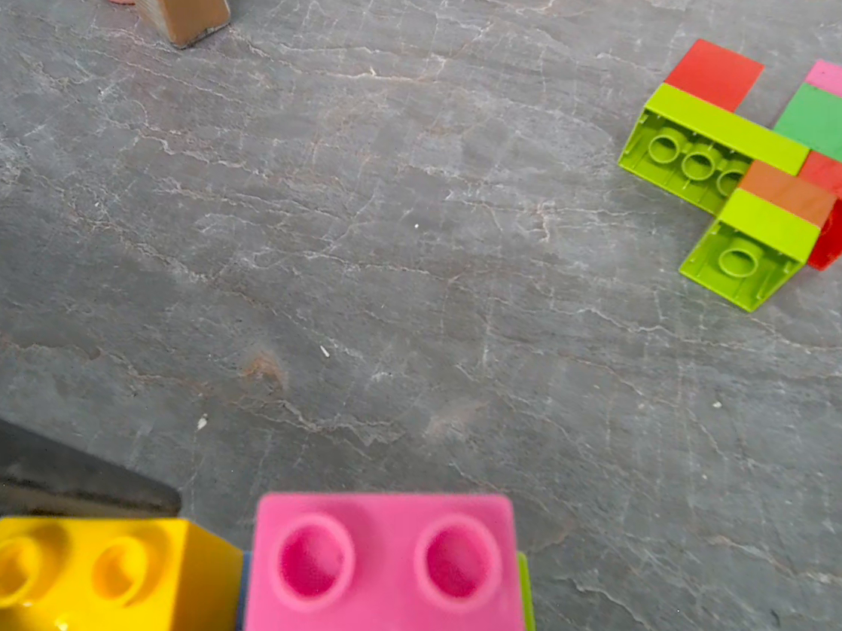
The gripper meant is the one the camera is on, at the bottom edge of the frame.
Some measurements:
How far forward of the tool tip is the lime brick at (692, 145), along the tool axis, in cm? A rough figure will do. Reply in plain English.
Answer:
The forward offset of the lime brick at (692, 145) from the gripper's fingertips along the approach axis is 17cm.
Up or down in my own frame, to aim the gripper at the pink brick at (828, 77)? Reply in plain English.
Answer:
In the gripper's own frame, pointing straight at the pink brick at (828, 77) requires the gripper to move up.
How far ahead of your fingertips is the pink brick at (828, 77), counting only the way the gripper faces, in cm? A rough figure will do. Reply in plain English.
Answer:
The axial distance from the jaws to the pink brick at (828, 77) is 19cm.
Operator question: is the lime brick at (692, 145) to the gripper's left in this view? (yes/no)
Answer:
No.
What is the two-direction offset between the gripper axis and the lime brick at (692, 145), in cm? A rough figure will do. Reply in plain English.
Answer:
To center the lime brick at (692, 145) on the tool axis, the gripper moves 14cm to the right and 6cm up.
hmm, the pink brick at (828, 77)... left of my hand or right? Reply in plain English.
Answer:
To line up with the pink brick at (828, 77), the gripper must shift right.
